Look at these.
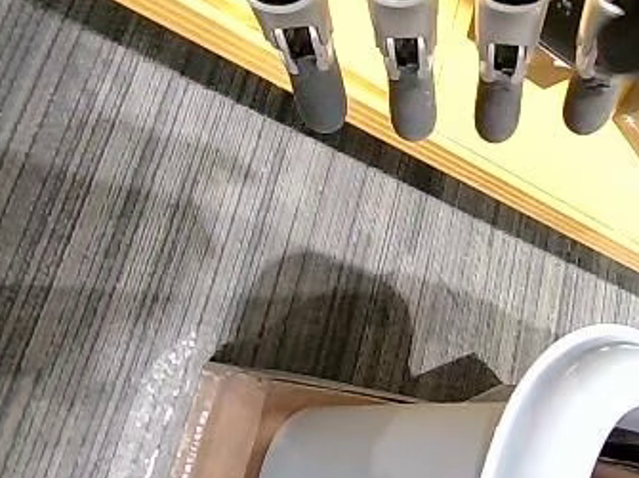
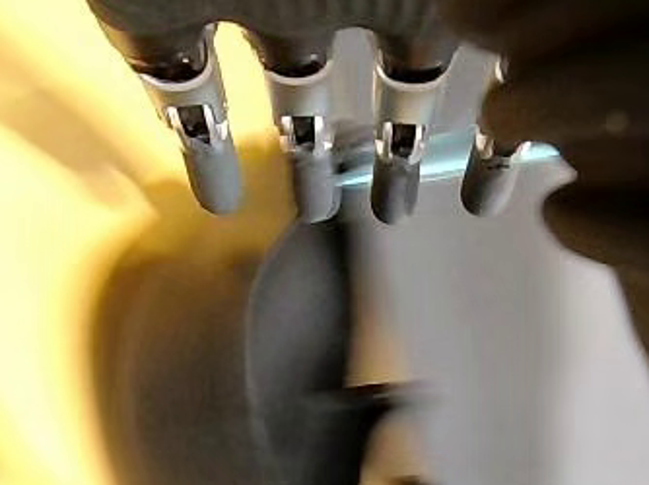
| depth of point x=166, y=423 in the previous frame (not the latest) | 57 cm |
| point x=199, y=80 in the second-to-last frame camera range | 61 cm |
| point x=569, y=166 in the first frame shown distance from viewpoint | 53 cm |
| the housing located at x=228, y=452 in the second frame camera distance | 19 cm |
